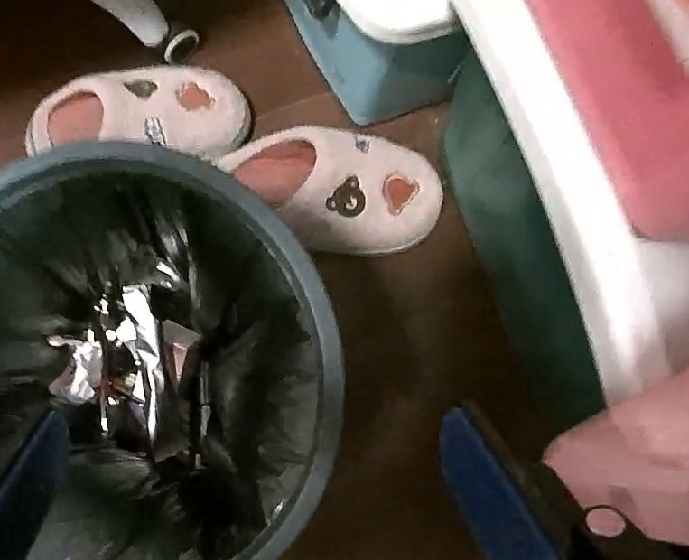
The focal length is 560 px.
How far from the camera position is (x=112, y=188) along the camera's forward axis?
0.31m

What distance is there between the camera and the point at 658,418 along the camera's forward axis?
203 millimetres

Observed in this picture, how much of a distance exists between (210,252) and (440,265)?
1.015 ft

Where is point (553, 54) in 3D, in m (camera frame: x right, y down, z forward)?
(0.120, -0.122, 0.279)

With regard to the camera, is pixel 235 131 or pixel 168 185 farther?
pixel 235 131

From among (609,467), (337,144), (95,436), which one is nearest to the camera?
(609,467)

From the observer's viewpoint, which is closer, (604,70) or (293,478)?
(604,70)

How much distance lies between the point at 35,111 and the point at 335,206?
37.0 centimetres

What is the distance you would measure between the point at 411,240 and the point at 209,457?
1.000 ft

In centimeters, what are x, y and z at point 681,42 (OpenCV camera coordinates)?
(13.2, -8.7, 17.1)

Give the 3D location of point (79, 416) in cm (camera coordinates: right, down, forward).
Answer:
(-21.2, 11.3, 40.7)

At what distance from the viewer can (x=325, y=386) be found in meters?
0.27

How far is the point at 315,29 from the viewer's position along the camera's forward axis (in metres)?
0.55

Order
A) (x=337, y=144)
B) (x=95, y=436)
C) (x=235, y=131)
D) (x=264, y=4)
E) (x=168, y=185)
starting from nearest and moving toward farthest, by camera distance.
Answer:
(x=168, y=185) < (x=95, y=436) < (x=337, y=144) < (x=235, y=131) < (x=264, y=4)

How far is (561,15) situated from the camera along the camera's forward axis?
0.823ft

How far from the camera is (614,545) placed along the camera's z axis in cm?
6.9

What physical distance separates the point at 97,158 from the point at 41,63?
436mm

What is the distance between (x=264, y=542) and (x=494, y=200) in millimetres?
345

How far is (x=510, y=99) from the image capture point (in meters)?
0.29

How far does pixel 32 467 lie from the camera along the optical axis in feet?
0.27

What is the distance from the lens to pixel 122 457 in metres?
0.38

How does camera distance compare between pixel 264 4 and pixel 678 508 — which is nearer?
pixel 678 508

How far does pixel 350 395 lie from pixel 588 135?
14.59 inches
